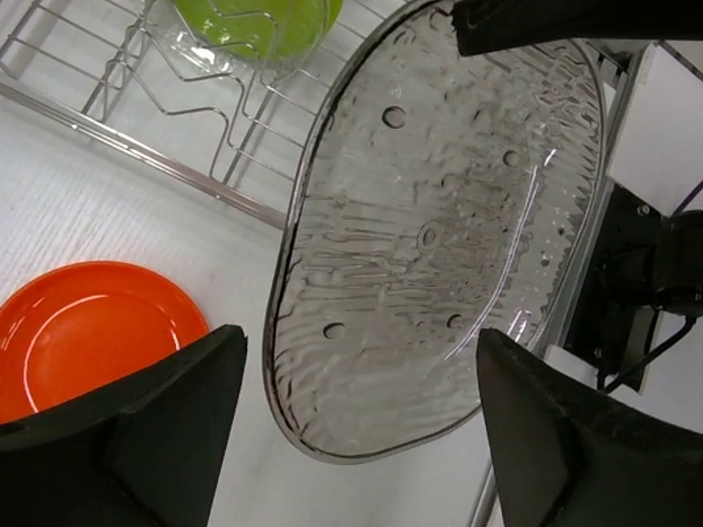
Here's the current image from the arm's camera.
Would the part of the dish rack at pixel (61, 42) survive a crop that discards the right half of the image?
A. yes
B. no

A.

When adding a border on one side to centre the orange plate at pixel (84, 325), which side is left without a border, right or left?
A. left
B. right

B.

